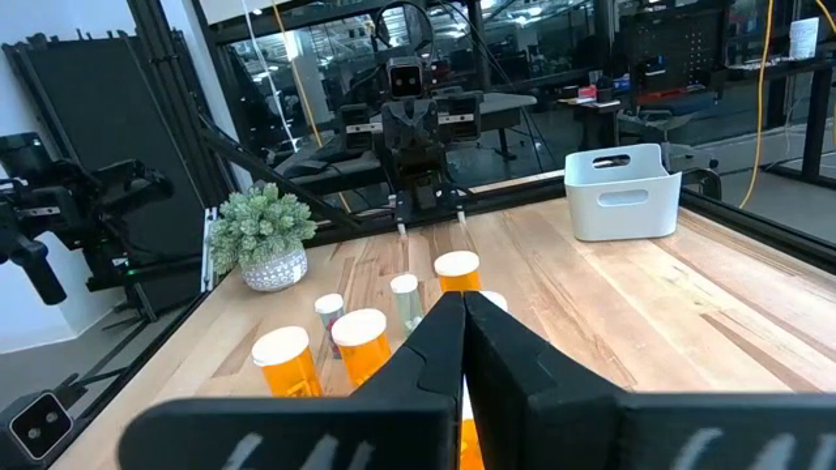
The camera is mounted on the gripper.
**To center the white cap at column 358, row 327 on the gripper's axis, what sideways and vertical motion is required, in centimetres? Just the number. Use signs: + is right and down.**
[-6.9, 13.9]

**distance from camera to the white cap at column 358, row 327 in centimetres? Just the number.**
35.2

